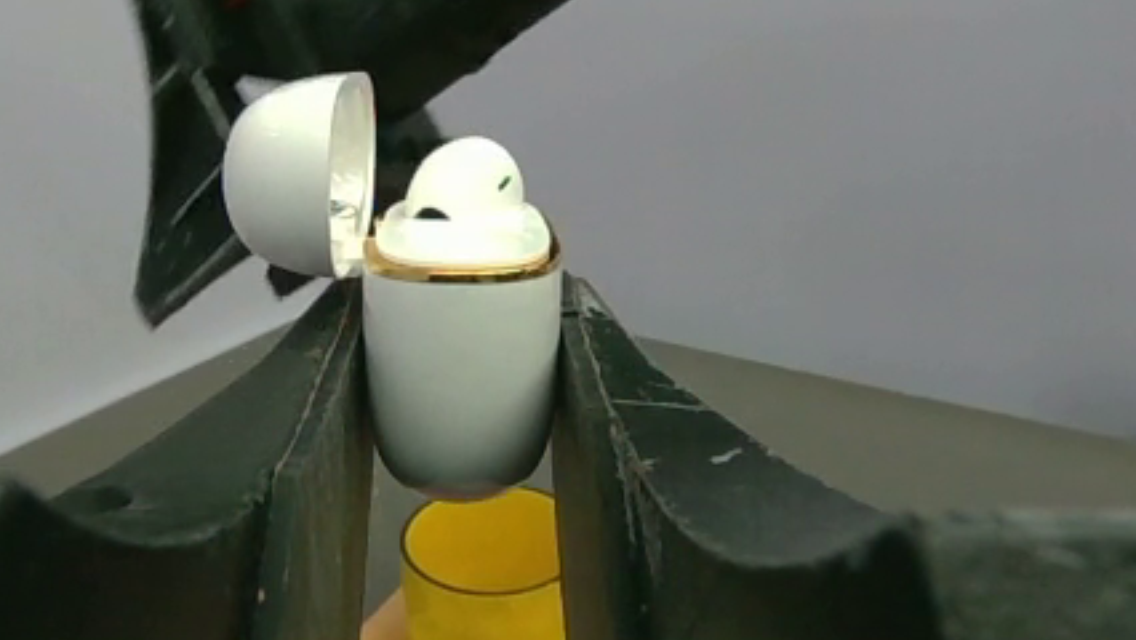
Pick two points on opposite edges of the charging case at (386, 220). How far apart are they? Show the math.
True size ≈ 5.6 cm
Opposite edges: (298, 82), (540, 459)
Size in the image = √((540 - 298)² + (459 - 82)²) = 448 px
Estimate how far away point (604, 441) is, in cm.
9.0
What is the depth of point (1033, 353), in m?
0.789
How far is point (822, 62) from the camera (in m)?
0.835
